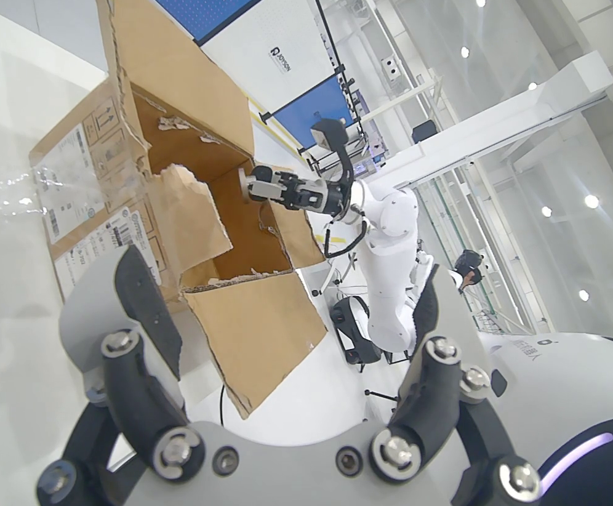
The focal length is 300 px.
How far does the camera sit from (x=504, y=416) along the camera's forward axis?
1.119ft

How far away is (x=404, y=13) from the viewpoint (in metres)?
5.838

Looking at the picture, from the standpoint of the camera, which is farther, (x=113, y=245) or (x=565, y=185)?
(x=565, y=185)

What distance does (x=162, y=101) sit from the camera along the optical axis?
1.117 feet

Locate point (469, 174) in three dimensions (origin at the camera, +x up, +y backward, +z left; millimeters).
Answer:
(1661, -6338, -3446)

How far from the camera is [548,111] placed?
4.272 m

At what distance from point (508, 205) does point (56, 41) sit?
724.4cm

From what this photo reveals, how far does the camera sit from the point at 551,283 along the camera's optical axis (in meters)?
5.902

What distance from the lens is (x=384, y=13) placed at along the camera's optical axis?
19.224ft

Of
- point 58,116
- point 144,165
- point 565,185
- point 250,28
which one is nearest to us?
point 144,165

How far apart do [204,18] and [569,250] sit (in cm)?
705.2

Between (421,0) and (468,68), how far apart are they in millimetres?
1698

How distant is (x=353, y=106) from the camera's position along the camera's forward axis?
387.7cm

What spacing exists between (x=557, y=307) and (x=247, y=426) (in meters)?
6.901

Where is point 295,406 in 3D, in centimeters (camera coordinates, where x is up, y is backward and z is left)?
(-101.1, -191.0, 7.3)

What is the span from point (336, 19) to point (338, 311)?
558.9cm

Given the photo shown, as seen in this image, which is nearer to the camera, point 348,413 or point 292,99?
point 348,413

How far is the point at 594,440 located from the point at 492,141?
18.272ft

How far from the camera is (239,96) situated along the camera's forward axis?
57.1 centimetres

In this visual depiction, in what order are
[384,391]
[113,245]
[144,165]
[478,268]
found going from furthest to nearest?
[384,391] > [478,268] > [113,245] > [144,165]

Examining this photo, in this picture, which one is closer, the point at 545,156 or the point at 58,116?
the point at 58,116

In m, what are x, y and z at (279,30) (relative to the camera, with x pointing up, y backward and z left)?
(1.949, -2.507, 0.240)

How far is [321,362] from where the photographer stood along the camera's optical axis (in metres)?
2.541
